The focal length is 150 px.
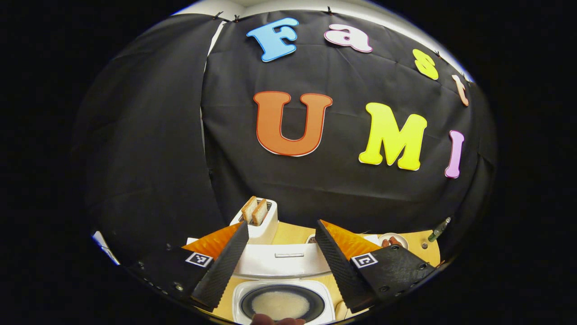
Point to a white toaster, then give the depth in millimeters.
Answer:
[264, 223], 412 millimeters

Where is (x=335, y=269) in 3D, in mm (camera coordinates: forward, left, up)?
(76, -35, -89)

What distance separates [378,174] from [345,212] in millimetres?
258

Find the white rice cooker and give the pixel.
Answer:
(281, 288)

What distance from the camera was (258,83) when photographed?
524mm

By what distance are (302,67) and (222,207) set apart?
960mm

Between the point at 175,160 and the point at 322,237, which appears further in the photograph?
the point at 175,160

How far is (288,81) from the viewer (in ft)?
1.667

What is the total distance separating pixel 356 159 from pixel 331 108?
10.31 inches

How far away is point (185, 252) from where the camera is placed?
6.2cm

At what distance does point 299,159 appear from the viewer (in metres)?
0.621

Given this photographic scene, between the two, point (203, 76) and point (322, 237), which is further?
point (203, 76)

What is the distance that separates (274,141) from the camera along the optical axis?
0.612m

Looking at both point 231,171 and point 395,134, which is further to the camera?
point 231,171

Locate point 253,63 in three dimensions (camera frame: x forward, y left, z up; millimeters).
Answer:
(488, 158, 518)

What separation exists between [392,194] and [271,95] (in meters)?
0.753

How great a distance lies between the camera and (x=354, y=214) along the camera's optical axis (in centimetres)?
61.7

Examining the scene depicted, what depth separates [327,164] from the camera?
1.962 ft

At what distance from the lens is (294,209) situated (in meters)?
0.682
